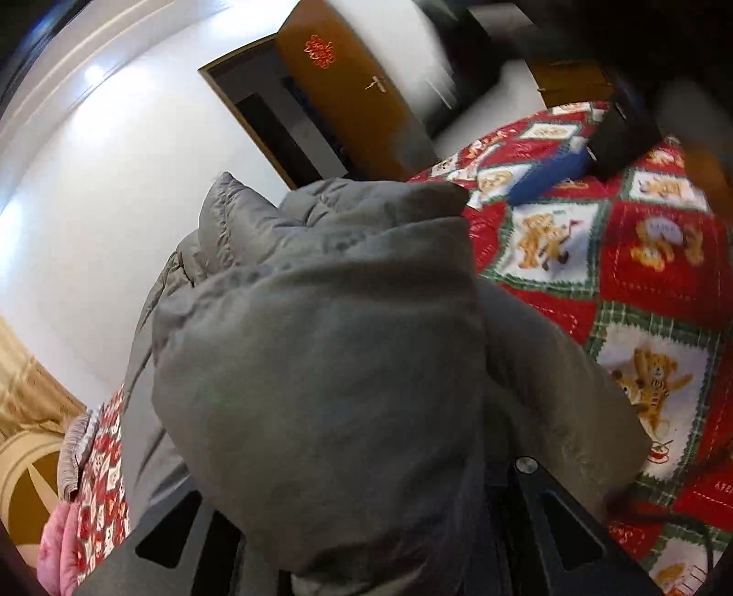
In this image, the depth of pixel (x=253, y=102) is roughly 266.3 cm.
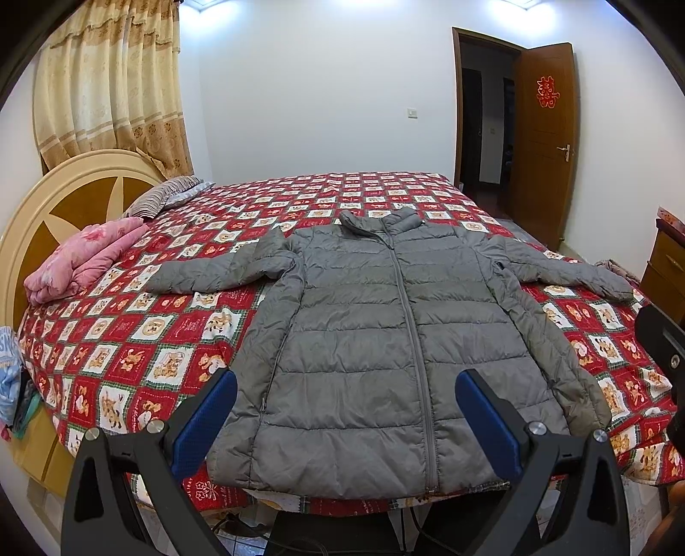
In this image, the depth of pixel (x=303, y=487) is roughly 20.2 cm.
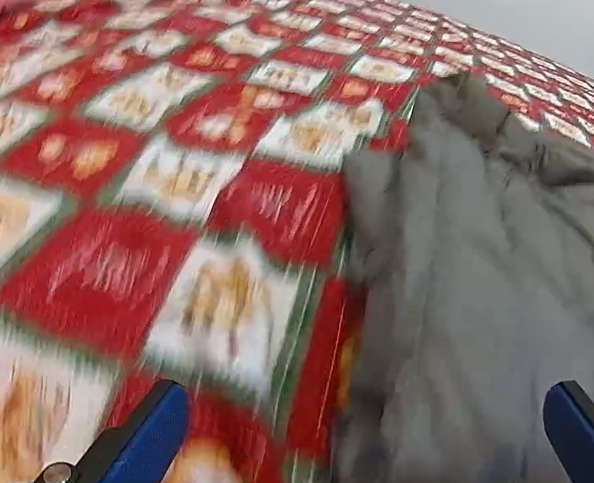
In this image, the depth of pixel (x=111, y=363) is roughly 15.9 cm.
